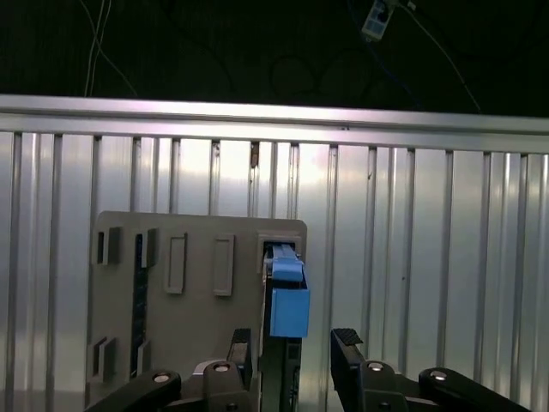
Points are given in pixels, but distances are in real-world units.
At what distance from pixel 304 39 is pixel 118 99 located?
3.228 feet

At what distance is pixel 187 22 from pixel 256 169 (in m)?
1.047

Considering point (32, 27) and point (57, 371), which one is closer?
point (57, 371)

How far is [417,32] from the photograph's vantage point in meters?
1.170

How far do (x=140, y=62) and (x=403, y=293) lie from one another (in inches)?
45.96

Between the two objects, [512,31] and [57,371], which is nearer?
[57,371]

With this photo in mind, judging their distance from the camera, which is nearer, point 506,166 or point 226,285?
point 226,285

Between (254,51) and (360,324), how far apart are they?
1061mm

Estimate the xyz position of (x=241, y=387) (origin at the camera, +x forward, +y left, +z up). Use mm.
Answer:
(102, 9, -53)

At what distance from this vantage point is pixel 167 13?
1162 millimetres

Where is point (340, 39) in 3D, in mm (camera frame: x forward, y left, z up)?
(1165, -233, 585)

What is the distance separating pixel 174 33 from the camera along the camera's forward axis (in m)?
1.162

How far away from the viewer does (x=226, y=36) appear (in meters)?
1.162

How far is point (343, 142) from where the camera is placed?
34.7cm

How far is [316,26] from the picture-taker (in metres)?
1.163

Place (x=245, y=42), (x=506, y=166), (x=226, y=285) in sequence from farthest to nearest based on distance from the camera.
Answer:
(x=245, y=42), (x=506, y=166), (x=226, y=285)

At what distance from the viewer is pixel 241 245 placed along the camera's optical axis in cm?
33.3

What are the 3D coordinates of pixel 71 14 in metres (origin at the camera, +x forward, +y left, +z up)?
(1.164, 0.694, 0.677)

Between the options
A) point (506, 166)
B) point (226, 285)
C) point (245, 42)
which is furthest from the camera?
point (245, 42)

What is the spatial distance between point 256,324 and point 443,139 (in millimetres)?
265

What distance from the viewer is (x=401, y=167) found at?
1.142 ft

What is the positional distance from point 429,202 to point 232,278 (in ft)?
0.703

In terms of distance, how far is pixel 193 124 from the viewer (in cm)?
34.5
